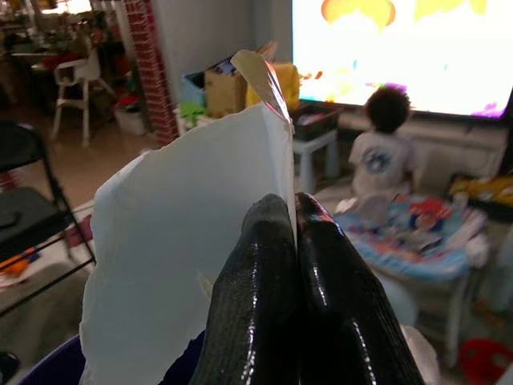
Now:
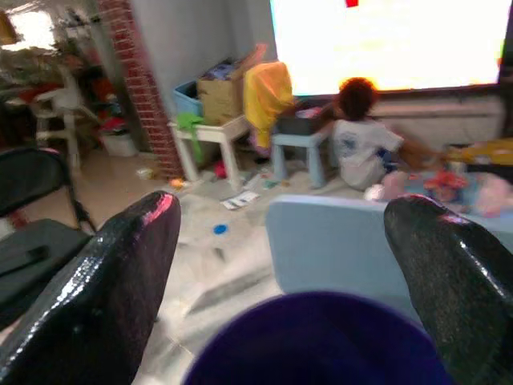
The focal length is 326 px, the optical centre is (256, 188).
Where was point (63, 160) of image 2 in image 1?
[42, 136]
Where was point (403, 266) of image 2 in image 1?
on the gripper
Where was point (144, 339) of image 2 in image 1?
on the gripper
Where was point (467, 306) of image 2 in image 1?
on the gripper
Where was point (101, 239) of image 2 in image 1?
on the gripper
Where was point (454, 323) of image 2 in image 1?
on the gripper
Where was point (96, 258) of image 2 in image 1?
on the gripper
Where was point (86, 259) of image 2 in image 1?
on the gripper
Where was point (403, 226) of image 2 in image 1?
on the gripper
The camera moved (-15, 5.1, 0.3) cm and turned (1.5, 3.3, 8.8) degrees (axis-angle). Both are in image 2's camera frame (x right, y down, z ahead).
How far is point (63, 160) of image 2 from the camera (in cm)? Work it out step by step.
Same point in image 1: (42, 136)
Lens distortion: small
Corrected for the turn = (42, 136) rotated by (-1.5, -3.3, -8.8) degrees = (10, 179)
Shift in x = 10 - 63 = -53 px
Pixels from centre = 10 - 256 = -246 px
Depth = (focal length · move right - pixels from centre · move ahead) / shift = (326 · (-15) - (-246) · 0.3) / (-53) = (-4890 - (-73.8)) / (-53) = -4816.2 / (-53) = 90.9 cm
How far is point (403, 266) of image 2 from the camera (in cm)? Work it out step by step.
Same point in image 1: it moves with the camera, so can't triangulate
Depth ≈ 9.5 cm
